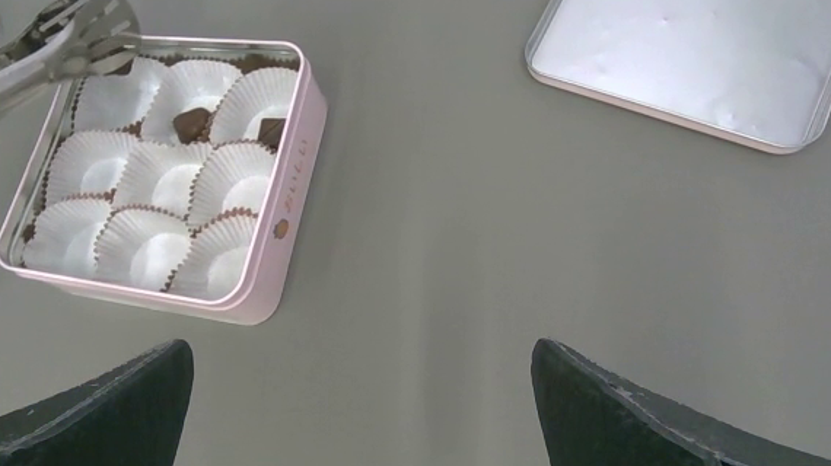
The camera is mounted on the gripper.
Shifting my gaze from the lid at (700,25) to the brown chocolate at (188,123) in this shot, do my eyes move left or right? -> left
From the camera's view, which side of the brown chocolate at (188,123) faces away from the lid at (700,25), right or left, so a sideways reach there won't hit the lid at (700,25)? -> left
